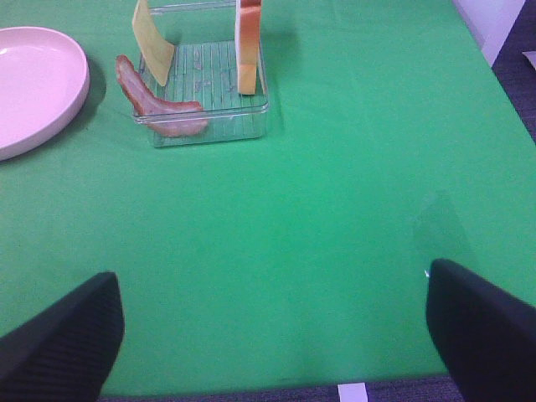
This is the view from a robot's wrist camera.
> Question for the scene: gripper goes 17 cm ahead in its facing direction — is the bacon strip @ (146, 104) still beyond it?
Yep.
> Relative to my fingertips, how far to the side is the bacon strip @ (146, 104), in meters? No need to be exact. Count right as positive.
-0.11
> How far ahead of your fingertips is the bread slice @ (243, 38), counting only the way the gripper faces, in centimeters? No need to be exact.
35
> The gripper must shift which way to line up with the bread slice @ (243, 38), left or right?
left
